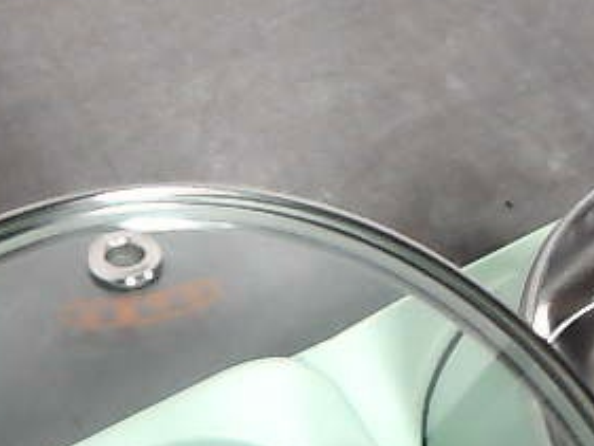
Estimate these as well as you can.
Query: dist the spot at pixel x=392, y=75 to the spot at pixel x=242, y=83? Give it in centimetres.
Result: 7.5 centimetres.
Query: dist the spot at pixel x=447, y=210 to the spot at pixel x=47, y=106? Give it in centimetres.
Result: 19.0 centimetres.
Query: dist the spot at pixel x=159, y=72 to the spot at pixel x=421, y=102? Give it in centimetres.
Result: 12.8 centimetres.
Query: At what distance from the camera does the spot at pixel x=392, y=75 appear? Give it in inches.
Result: 19.1 inches.
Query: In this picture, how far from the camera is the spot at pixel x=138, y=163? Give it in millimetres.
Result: 435 millimetres.
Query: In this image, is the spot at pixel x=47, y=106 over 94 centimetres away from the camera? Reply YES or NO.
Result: NO.
